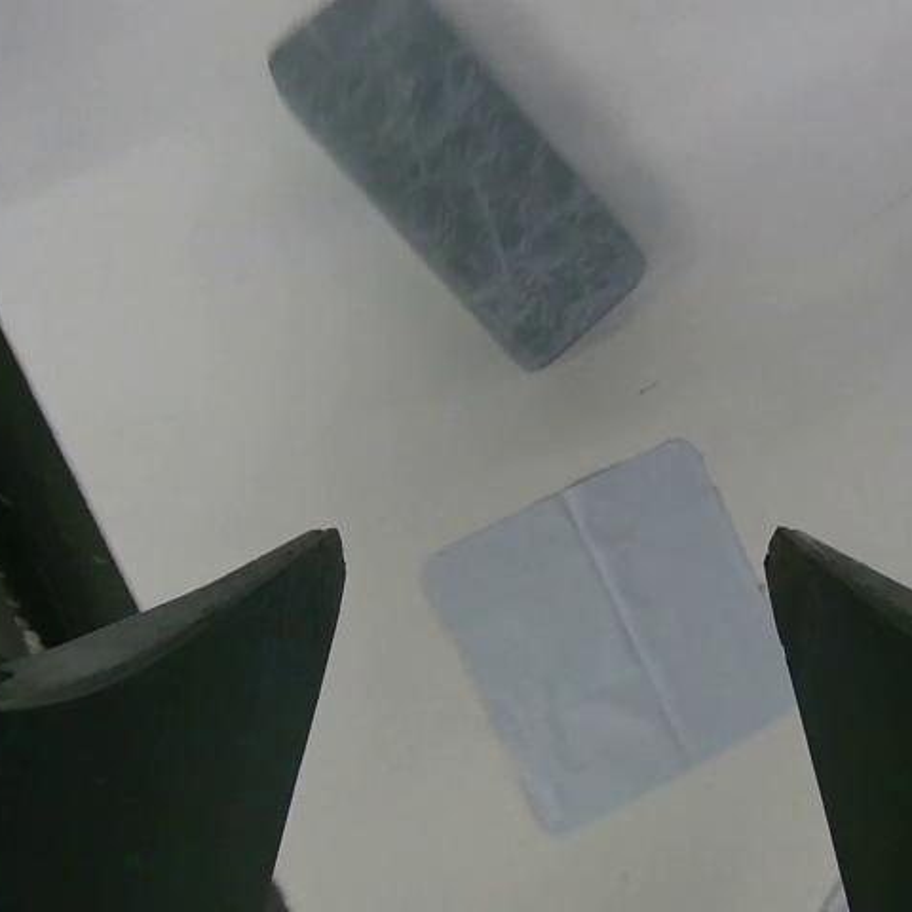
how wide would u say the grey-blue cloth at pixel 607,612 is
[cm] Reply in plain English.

The span of the grey-blue cloth at pixel 607,612 from edge to edge is 13.4 cm.

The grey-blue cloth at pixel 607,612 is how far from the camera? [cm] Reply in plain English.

Relative to the camera, the grey-blue cloth at pixel 607,612 sits at a depth of 33.3 cm.

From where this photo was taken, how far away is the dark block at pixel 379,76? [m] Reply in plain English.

The dark block at pixel 379,76 lies at roughly 0.289 m from the camera.

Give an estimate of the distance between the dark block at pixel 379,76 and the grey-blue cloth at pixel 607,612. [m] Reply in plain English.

The real-world distance between the dark block at pixel 379,76 and the grey-blue cloth at pixel 607,612 is approximately 0.241 m.

